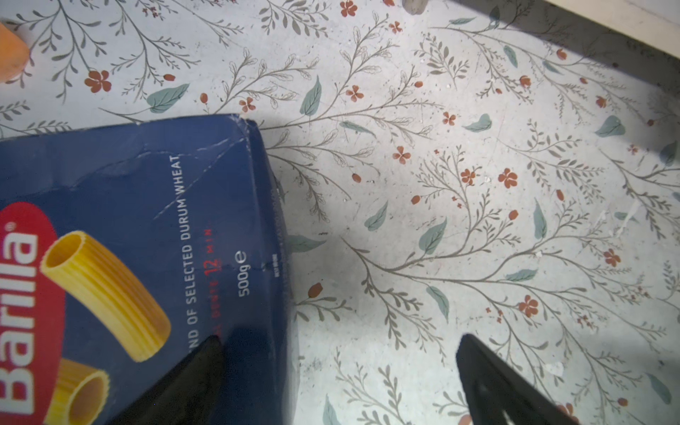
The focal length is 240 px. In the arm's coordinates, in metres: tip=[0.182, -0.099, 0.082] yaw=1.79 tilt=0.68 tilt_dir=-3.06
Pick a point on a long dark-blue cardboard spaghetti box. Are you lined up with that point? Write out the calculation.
Long dark-blue cardboard spaghetti box: at (145, 288)
Going straight down, the gripper lands at: (326, 313)
Gap right in the image ≈ -0.078 m
Gap up in the image ≈ 0.022 m
Image right, in the arm's axes = (cos(yaw), sin(yaw)) = (cos(1.79), sin(1.79)) = (-0.217, 0.976)
Image up, in the arm's axes = (-sin(yaw), cos(yaw)) = (-0.976, -0.217)
Move = gap right × image right + gap up × image up = -0.078 × (-0.217, 0.976) + 0.022 × (-0.976, -0.217) = (-0.005, -0.081) m
New position = tip + move = (0.182, -0.099) + (-0.005, -0.081) = (0.177, -0.180) m
Distance to move = √((-0.005)² + (-0.081)²) = 0.081 m
Lined up (within 0.02 m)? 0.081 ≥ 0.02, so no
